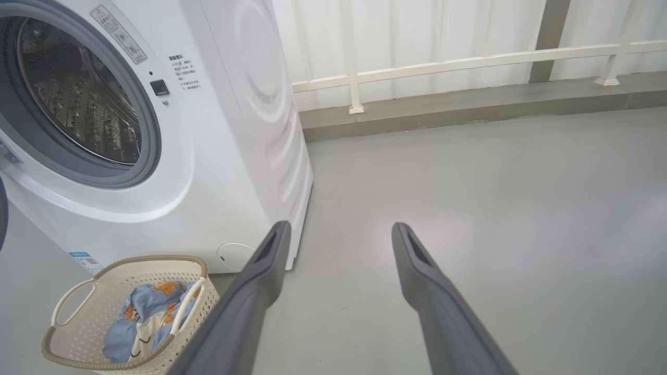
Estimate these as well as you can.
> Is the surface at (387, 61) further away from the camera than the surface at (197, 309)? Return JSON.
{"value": true}
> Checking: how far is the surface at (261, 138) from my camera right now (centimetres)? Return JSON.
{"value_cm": 50.9}
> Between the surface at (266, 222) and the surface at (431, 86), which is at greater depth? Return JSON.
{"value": "surface at (431, 86)"}
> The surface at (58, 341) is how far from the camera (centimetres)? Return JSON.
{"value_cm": 44.6}
